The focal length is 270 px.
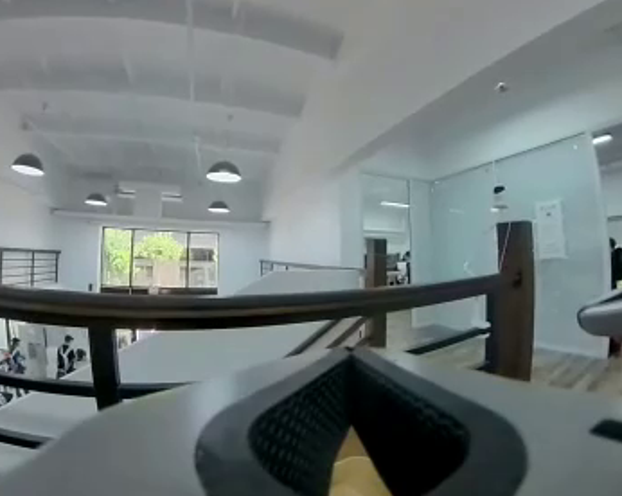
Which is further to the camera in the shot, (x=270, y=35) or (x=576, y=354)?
(x=270, y=35)

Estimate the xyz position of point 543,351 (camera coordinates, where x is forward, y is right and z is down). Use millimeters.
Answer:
(2582, 2781, 1367)

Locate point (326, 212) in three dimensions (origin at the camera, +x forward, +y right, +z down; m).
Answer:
(4.199, 0.232, -0.542)

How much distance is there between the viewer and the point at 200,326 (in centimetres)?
65.4

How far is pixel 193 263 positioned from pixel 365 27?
5.998 metres

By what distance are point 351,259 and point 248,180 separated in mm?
3989

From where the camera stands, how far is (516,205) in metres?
2.947

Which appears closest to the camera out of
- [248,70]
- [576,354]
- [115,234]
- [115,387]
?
[115,387]

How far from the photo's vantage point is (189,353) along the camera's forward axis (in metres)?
2.060

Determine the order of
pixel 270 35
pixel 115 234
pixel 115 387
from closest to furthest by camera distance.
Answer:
pixel 115 387 → pixel 270 35 → pixel 115 234

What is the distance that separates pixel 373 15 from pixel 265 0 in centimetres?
127.8

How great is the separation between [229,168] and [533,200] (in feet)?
14.383

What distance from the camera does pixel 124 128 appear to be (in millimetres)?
4689

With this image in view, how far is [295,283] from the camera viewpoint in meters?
2.461

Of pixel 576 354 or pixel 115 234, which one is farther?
pixel 115 234

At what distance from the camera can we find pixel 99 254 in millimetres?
6466

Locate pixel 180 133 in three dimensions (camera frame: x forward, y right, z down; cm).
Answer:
(512.8, -274.1, -228.2)

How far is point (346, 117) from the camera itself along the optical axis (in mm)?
2984

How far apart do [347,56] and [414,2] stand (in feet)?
4.372

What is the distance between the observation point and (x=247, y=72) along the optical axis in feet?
12.317

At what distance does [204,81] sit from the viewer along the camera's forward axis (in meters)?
3.924

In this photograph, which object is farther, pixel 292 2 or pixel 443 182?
pixel 443 182

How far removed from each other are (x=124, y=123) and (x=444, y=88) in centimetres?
580.6
